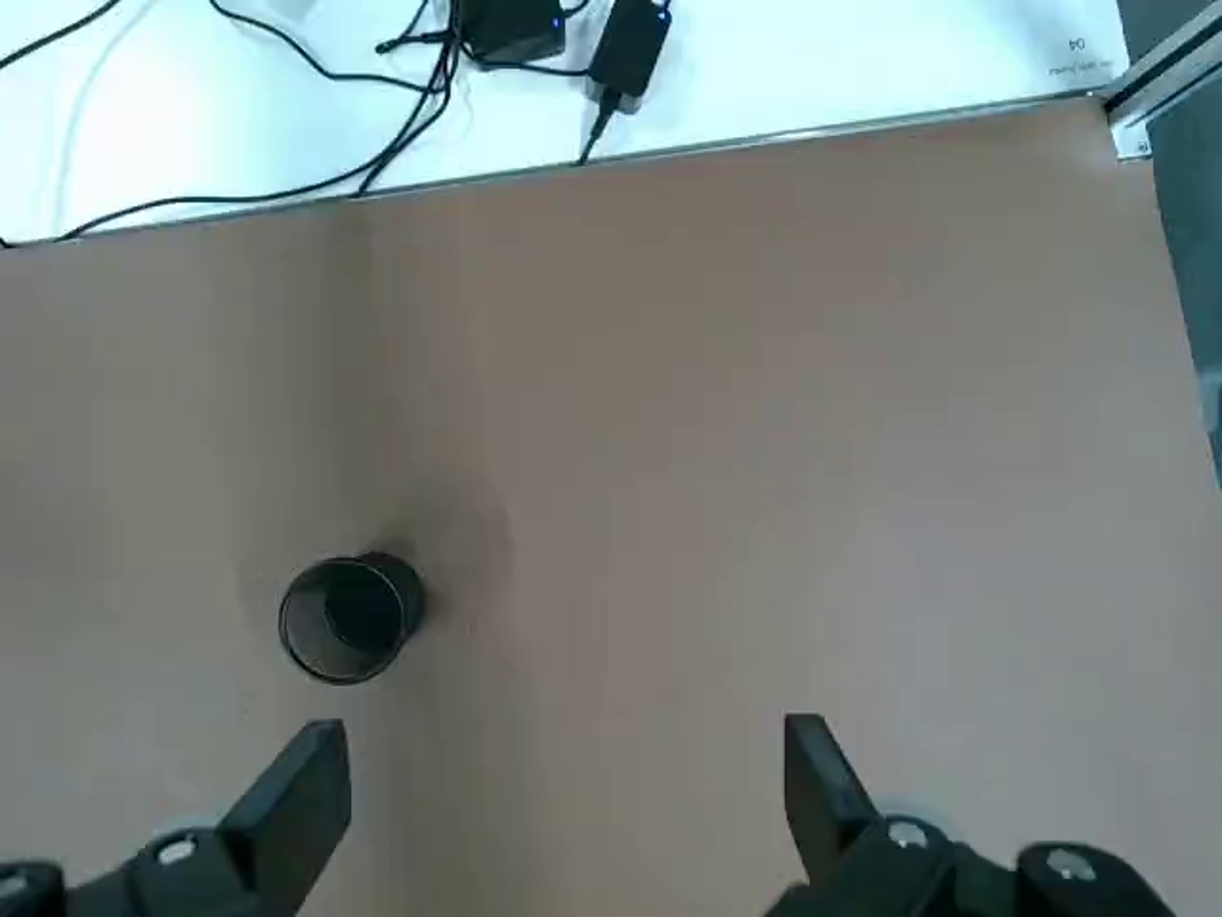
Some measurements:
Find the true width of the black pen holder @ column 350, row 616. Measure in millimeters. My estimate is 108 mm.
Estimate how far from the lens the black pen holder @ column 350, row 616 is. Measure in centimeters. The camera is 61.1 cm from the black pen holder @ column 350, row 616.
